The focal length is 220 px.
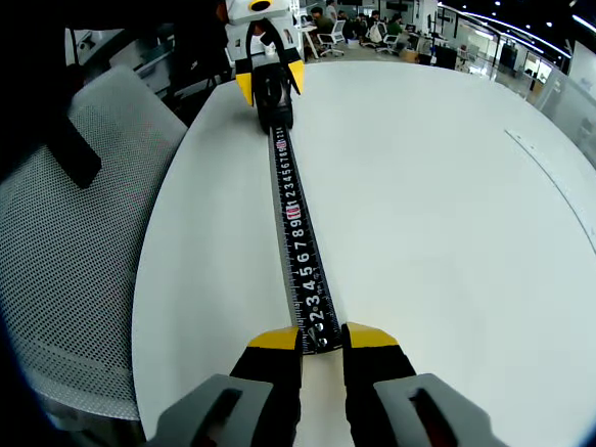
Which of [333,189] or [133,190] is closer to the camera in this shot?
[333,189]

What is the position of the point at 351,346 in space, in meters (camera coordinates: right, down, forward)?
(0.022, 0.054, 0.082)

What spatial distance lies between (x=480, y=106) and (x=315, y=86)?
37.7 centimetres

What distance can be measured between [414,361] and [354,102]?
0.346 metres

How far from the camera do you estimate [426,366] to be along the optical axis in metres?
0.096

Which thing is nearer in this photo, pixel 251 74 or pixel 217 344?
pixel 217 344

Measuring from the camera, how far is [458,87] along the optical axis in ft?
1.214

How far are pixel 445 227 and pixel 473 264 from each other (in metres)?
0.041

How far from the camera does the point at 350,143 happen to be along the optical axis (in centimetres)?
23.1

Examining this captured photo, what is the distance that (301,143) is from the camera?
243mm

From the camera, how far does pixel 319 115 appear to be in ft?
0.931

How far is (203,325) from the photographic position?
0.441 feet

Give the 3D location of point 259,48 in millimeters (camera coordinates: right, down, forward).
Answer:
(-243, -973, 907)

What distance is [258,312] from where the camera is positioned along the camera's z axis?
13.6 cm

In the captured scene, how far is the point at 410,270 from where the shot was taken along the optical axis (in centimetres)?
13.7

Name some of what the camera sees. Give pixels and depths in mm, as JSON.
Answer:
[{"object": "blade", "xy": [293, 239], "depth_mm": 155}, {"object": "case", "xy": [273, 100], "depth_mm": 226}]

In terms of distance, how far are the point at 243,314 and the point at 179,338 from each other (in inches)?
2.32

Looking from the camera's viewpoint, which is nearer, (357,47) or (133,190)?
(133,190)
